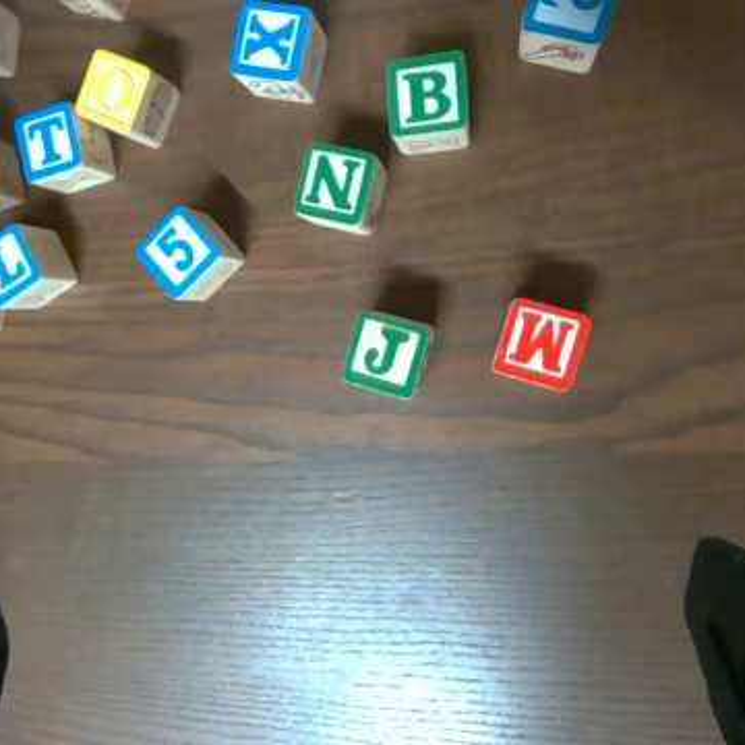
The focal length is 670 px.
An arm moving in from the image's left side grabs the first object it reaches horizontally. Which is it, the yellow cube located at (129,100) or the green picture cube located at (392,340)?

The yellow cube.

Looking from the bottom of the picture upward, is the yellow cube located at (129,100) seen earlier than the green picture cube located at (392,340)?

No.

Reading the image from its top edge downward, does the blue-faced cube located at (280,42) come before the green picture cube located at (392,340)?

Yes.

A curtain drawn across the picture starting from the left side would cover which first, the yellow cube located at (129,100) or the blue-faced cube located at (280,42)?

The yellow cube.

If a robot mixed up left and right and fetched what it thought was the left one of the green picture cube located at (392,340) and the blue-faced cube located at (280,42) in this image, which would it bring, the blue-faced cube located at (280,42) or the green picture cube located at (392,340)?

The green picture cube.

